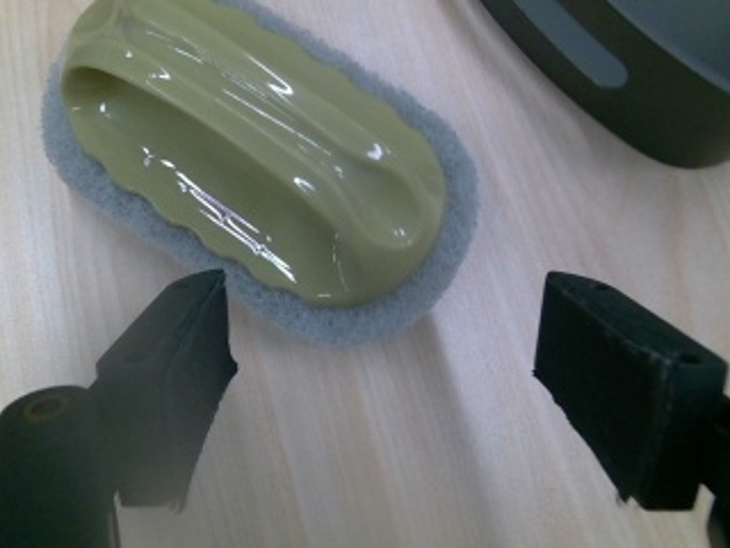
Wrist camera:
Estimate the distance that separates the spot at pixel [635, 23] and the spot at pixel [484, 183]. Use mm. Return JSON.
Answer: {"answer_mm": 60}
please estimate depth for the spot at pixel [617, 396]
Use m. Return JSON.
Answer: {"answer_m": 0.078}
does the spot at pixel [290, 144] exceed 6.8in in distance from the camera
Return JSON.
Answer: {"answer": false}
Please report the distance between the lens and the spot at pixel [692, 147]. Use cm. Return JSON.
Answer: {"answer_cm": 16.0}
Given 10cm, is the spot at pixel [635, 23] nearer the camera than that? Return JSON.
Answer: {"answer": false}
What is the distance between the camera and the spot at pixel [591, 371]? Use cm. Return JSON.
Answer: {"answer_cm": 8.4}
